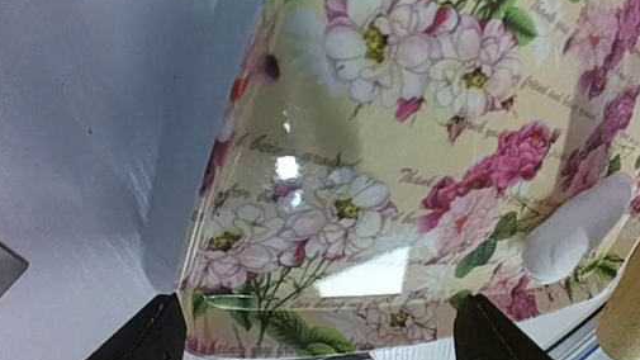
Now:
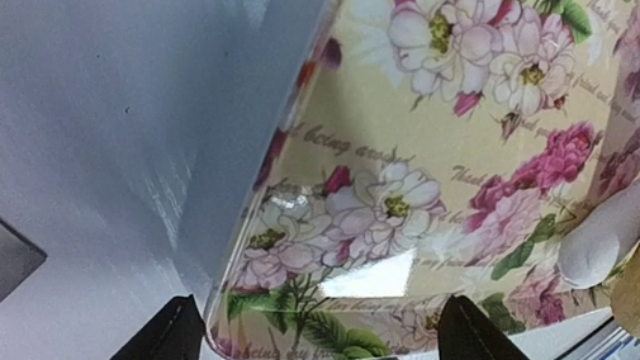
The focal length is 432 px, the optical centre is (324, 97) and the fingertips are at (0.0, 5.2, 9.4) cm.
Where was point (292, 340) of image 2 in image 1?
[256, 336]
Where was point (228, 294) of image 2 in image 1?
[192, 293]
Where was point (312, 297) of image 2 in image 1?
[274, 295]
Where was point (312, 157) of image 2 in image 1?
[259, 164]
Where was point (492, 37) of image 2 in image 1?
[429, 45]
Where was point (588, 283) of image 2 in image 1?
[553, 278]
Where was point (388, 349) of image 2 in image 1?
[352, 345]
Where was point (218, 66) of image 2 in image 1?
[167, 83]
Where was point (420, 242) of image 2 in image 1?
[375, 242]
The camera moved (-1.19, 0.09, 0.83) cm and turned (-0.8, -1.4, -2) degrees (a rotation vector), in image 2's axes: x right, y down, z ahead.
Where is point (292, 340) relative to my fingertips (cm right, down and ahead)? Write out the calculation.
In image 1: (256, 336)
Lens distortion: too large to triangulate
Depth by eye ≈ 11.9 cm
Right of the camera ≈ -1.0 cm
Down from the camera ≈ 7.5 cm
Offset = (right, down, depth) - fingertips = (-1.0, 7.5, 11.9) - (0.0, 5.2, 9.4) = (-1.0, 2.3, 2.5) cm
Between the fingers? no
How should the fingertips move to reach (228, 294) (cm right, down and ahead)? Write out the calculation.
In image 1: (192, 293)
Lens distortion: too large to triangulate
Depth by eye ≈ 11.1 cm
Right of the camera ≈ -2.7 cm
Down from the camera ≈ 5.5 cm
Offset = (right, down, depth) - fingertips = (-2.7, 5.5, 11.1) - (0.0, 5.2, 9.4) = (-2.7, 0.3, 1.7) cm
Between the fingers? maybe
